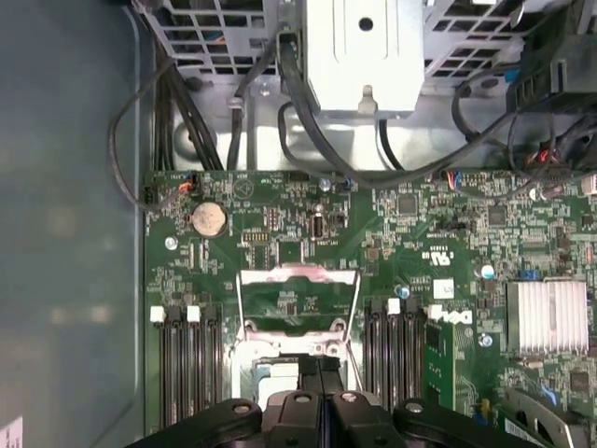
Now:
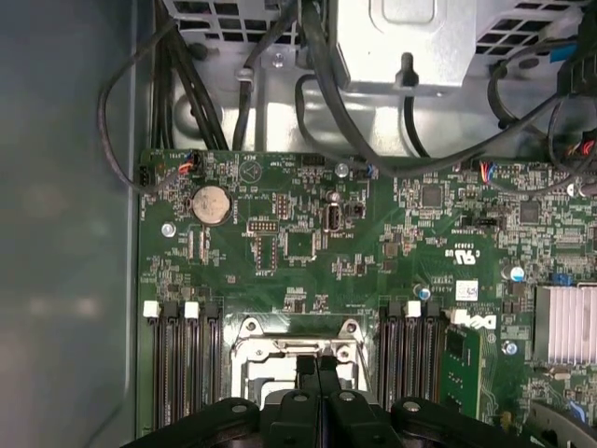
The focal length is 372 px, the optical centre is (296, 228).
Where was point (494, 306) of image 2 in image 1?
[470, 302]
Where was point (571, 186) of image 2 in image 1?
[533, 190]
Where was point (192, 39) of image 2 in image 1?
[188, 74]
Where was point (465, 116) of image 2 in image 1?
[435, 131]
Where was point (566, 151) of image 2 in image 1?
[526, 160]
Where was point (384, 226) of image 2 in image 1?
[365, 233]
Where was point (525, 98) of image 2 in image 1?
[489, 114]
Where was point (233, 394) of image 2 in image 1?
[234, 392]
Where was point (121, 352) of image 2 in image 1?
[131, 355]
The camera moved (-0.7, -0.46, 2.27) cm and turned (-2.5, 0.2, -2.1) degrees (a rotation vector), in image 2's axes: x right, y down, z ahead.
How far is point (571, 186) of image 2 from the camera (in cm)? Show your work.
Same point in image 1: (533, 190)
Lens distortion: small
With the camera's turn undone = (533, 190) rotated by (2.5, -0.2, 2.1) degrees = (534, 182)
Parallax in x = 534 - 571 = -37 px
Pixels from centre = 534 - 296 = 238 px
Depth = (focal length * move right - pixels from centre * move ahead) / parallax = (372 * (-0.7) - 238 * 2.27) / (-37) = (-260.4 - 540.26) / (-37) = -800.66 / (-37) = 21.6 cm
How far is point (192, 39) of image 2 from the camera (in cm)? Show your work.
Same point in image 1: (188, 74)
Lens distortion: small
With the camera's turn undone = (188, 74) rotated by (2.5, -0.2, 2.1) degrees = (191, 50)
Parallax in y = 50 - 39 = 11 px
Pixels from centre = 50 - 228 = -178 px
Depth = (focal length * move down - pixels from centre * move ahead) / parallax = (372 * (-0.46) - (-178) * 2.27) / 11 = (-171.12 - (-404.06)) / 11 = 232.94 / 11 = 21.2 cm
